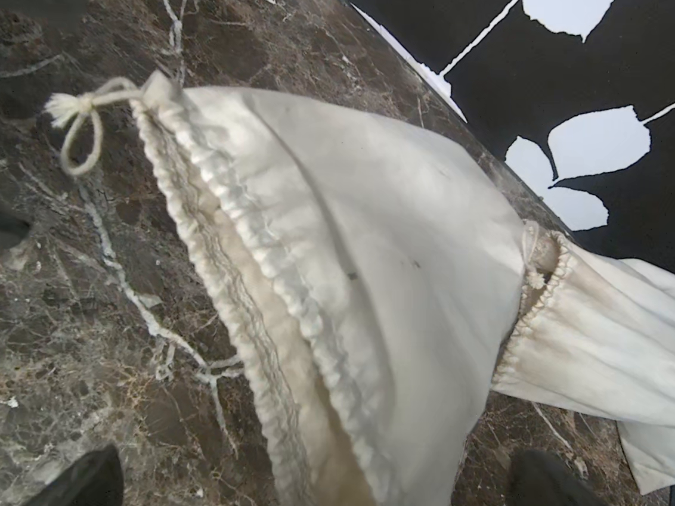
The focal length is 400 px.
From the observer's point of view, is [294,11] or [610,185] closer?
[294,11]

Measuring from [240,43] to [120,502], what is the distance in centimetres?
35.3

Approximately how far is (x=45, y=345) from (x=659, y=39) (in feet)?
1.72

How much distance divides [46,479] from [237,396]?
10.4cm

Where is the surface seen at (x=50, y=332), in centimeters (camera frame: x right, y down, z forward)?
(-16.4, 4.2, 21.8)

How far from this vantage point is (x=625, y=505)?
380 millimetres

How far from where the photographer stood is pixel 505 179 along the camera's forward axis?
0.47 meters

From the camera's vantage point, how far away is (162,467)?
22.3cm

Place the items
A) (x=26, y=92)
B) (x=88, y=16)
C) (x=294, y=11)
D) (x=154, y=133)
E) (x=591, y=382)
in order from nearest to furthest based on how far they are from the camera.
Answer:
(x=154, y=133), (x=26, y=92), (x=88, y=16), (x=591, y=382), (x=294, y=11)

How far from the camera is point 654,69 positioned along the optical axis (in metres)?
0.38

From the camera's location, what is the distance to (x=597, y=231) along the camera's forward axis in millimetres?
510

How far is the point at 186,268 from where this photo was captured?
10.47 inches

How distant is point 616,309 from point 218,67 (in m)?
0.37

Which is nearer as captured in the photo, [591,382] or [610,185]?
[591,382]

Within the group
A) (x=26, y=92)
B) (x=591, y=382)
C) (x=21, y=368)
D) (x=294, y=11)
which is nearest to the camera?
(x=21, y=368)

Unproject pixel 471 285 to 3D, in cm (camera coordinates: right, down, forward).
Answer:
(7.5, 1.7, 23.4)

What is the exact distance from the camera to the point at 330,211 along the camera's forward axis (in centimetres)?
15.9

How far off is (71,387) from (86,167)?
0.13m

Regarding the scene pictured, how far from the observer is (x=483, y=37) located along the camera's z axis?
43.9cm

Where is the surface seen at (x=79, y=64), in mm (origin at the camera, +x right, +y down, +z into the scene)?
(-190, -129, 277)

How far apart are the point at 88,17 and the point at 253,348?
0.31 metres

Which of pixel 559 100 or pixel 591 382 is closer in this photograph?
pixel 591 382

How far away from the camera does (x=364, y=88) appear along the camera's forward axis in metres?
0.41
